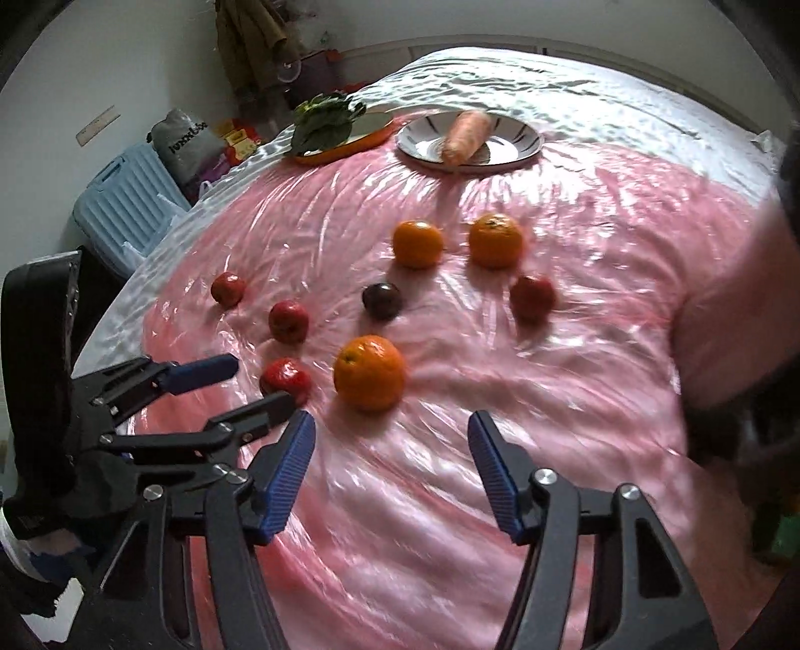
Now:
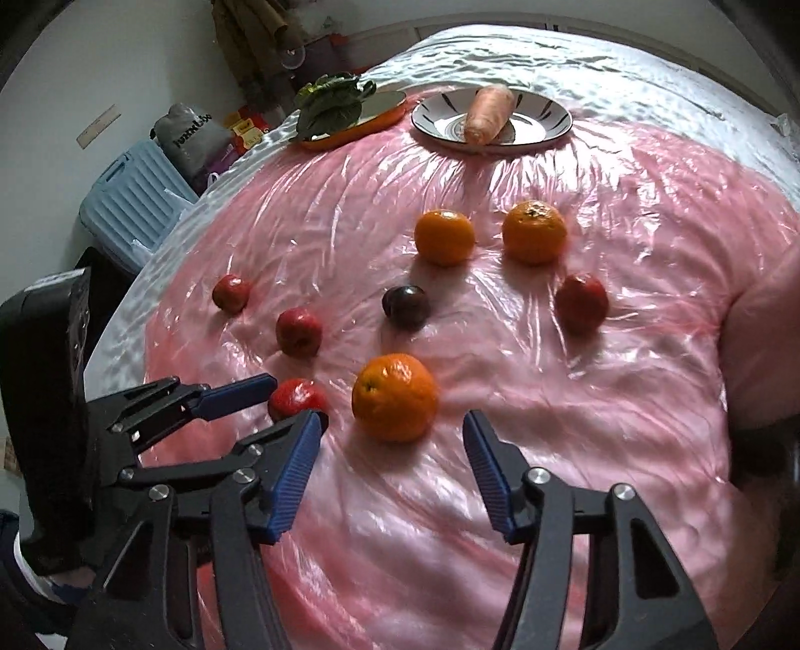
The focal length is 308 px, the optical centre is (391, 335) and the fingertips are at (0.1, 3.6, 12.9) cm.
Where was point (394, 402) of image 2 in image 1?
[368, 372]
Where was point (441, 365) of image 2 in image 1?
[410, 348]
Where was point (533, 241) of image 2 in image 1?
[492, 247]
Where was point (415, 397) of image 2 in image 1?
[385, 368]
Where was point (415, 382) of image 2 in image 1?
[387, 357]
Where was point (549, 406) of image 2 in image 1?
[501, 380]
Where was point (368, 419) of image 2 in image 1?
[346, 388]
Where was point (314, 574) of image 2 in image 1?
[294, 526]
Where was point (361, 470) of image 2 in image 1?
[339, 433]
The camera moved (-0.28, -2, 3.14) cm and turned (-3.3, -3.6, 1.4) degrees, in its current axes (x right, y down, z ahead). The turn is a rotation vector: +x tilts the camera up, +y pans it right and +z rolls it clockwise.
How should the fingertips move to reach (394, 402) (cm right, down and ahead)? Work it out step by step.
Same point in image 1: (368, 372)
Lens distortion: small
Corrected for the turn = (368, 372) rotated by (3.3, 3.6, -1.4) degrees = (388, 354)
Disparity in y = 354 - 402 = -48 px
Pixels from centre = 354 - 335 = 19 px
Depth = (focal length * move down - pixels from centre * move ahead) / disparity = (308 * (-2) - 19 * 3.14) / (-48) = (-616 - 59.66) / (-48) = -675.66 / (-48) = 14.1 cm
Right of the camera = (x - centre x) * depth / focal length = (394 - 391) * 14.1 / 308 = 0.1 cm
Down from the camera = (y - centre y) * depth / focal length = (402 - 335) * 14.1 / 308 = 3.1 cm
Offset = (right, down, depth) - fingertips = (0.1, 3.1, 14.1) - (0.1, 3.6, 12.9) = (0.0, -0.5, 1.2) cm
Between the fingers? maybe
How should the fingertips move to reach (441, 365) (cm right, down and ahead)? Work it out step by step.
Same point in image 1: (410, 348)
Lens distortion: small
Corrected for the turn = (410, 348) rotated by (3.3, 3.6, -1.4) degrees = (430, 330)
Disparity in y = 330 - 365 = -35 px
Pixels from centre = 330 - 335 = -5 px
Depth = (focal length * move down - pixels from centre * move ahead) / disparity = (308 * (-2) - (-5) * 3.14) / (-35) = (-616 - (-15.7)) / (-35) = -600.3 / (-35) = 17.2 cm
Right of the camera = (x - centre x) * depth / focal length = (441 - 391) * 17.2 / 308 = 2.8 cm
Down from the camera = (y - centre y) * depth / focal length = (365 - 335) * 17.2 / 308 = 1.7 cm
Offset = (right, down, depth) - fingertips = (2.8, 1.7, 17.2) - (0.1, 3.6, 12.9) = (2.7, -1.9, 4.3) cm
Between the fingers? no
